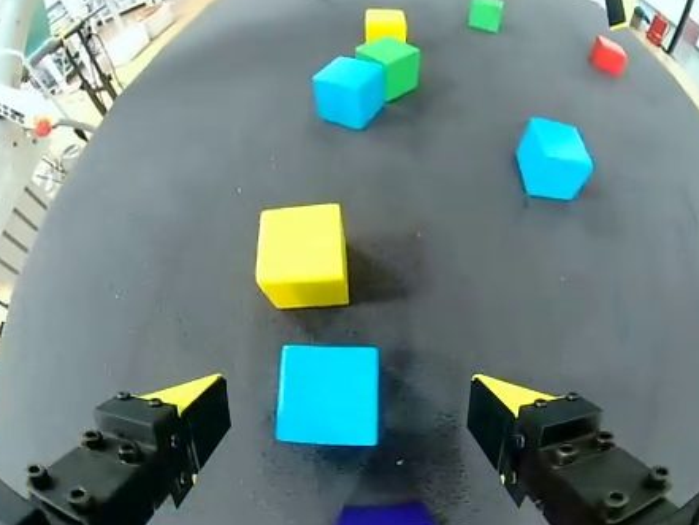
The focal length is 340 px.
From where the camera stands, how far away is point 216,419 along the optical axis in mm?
92

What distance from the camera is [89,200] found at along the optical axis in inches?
7.04

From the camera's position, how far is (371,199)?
0.160 m

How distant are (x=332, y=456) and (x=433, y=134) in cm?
17.1

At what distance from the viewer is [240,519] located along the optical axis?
97 mm

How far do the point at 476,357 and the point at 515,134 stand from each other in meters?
0.140

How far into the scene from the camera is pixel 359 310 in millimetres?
135

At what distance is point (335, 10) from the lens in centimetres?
27.7

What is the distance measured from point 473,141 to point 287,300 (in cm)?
13.6

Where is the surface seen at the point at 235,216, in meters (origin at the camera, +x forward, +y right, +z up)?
(0.161, -0.057, 0.023)

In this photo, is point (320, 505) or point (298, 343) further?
point (298, 343)

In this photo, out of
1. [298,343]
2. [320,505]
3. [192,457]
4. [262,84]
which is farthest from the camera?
[262,84]

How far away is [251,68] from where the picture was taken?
227 mm

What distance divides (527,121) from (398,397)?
186 mm

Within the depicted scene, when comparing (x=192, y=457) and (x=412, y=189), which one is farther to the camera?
(x=412, y=189)

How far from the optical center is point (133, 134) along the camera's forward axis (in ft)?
0.675

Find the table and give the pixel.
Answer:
(668, 292)

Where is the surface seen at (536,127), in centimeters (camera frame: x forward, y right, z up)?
(14.0, 9.4, 6.8)
